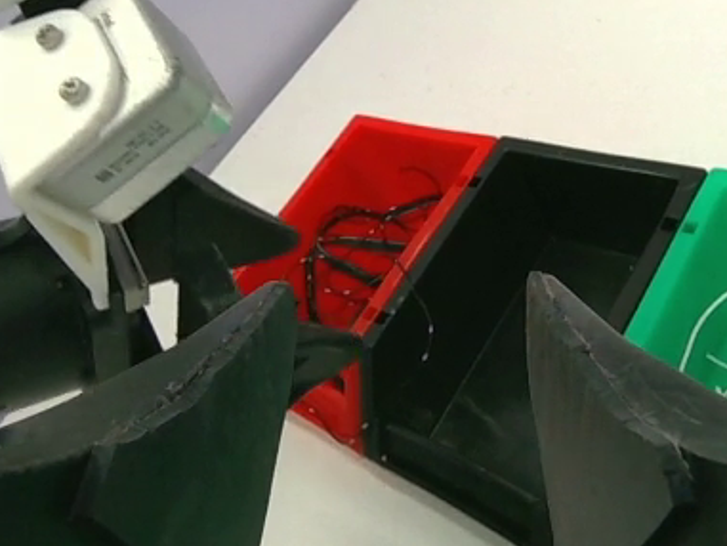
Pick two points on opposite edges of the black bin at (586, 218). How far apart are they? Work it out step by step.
Physical size ≈ 17.6 cm
Opposite edges: (440, 495), (576, 151)
Apparent size = √((576 - 440)² + (495 - 151)²) = 370 px
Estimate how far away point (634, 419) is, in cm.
7.9
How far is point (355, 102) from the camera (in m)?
0.657
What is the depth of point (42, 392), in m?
0.219
